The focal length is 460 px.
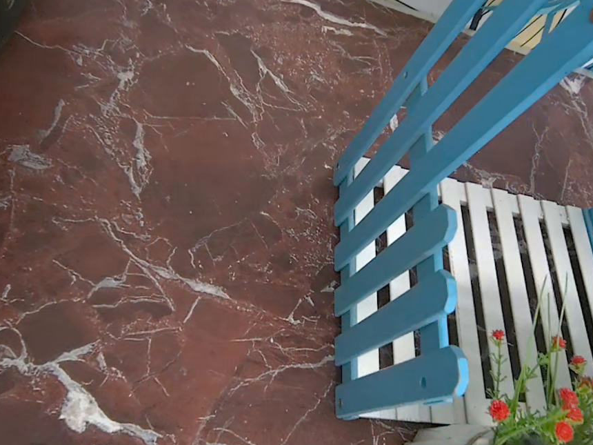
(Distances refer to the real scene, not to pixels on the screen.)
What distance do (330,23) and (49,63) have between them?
0.29 meters

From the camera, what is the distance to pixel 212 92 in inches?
17.05

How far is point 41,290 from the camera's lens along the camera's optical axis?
1.068 ft

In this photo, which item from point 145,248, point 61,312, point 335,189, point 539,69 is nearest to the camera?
point 539,69

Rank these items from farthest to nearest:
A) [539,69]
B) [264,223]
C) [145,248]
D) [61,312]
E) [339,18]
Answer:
[339,18] > [264,223] > [145,248] > [61,312] > [539,69]

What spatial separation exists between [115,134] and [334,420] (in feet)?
0.92

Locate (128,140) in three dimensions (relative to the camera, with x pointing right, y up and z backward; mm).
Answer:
(-144, 66, -387)

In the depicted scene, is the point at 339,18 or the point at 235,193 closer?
the point at 235,193

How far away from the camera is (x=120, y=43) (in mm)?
418

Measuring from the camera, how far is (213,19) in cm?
46.4

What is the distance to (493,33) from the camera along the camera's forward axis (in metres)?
0.23

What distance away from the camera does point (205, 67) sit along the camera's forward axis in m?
0.44

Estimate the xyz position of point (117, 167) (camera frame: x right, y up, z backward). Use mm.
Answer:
(-148, 43, -375)

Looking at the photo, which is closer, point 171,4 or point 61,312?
point 61,312

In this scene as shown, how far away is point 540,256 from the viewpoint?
46.7cm

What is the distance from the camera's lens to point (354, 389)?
332 millimetres

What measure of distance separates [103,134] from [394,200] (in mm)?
245

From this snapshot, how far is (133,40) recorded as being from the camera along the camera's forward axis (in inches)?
16.67

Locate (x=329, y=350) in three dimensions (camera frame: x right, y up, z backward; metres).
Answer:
(0.026, -0.096, -0.382)

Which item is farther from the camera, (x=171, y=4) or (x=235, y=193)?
(x=171, y=4)

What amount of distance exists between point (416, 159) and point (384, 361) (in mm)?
166

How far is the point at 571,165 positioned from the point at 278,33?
0.38m

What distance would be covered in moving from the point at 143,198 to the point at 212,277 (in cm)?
8.3
